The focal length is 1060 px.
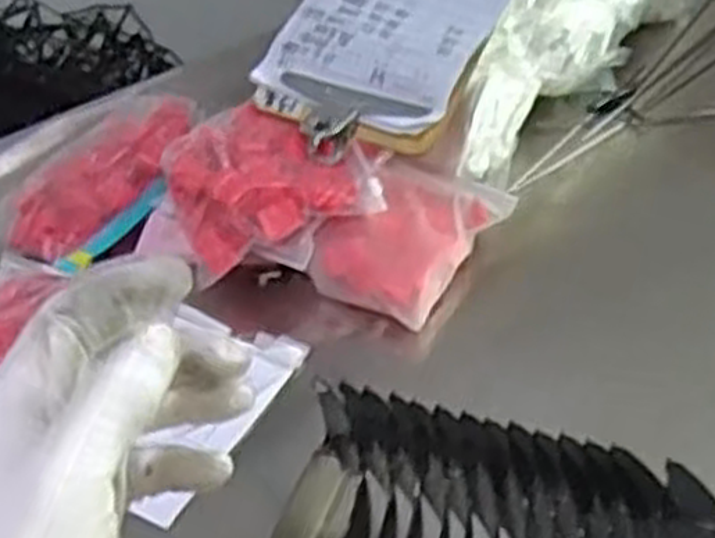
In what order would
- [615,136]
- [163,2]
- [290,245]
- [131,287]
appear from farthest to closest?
[163,2] > [615,136] > [290,245] > [131,287]

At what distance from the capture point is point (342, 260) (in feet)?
2.282

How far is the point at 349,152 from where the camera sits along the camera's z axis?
0.724 metres

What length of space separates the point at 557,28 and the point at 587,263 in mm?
183

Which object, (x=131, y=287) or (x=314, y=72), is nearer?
(x=131, y=287)

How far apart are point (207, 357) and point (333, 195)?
0.351 meters

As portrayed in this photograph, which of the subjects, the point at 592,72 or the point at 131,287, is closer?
the point at 131,287

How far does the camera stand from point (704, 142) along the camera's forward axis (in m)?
0.810

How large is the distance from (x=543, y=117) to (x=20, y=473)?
0.612 m

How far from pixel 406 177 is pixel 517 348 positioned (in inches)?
5.48

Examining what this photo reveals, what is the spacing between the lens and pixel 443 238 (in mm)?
698

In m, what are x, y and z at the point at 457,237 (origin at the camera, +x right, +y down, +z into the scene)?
(0.067, -0.021, 0.704)

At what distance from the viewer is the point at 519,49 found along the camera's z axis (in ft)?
2.478

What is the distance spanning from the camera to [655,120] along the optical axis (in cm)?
82.9

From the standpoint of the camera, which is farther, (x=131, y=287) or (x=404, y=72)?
(x=404, y=72)

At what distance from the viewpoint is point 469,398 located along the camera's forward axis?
661 millimetres

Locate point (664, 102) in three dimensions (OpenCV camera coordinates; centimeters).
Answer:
(24.9, -13.6, 84.1)

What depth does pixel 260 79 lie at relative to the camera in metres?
0.752

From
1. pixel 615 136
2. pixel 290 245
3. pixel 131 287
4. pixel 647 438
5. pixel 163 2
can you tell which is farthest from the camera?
pixel 163 2

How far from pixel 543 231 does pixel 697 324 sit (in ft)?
0.451

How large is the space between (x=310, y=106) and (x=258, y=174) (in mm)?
60

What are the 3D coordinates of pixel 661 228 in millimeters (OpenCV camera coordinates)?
(223, -29, 760)

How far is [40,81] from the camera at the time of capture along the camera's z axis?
1437 mm
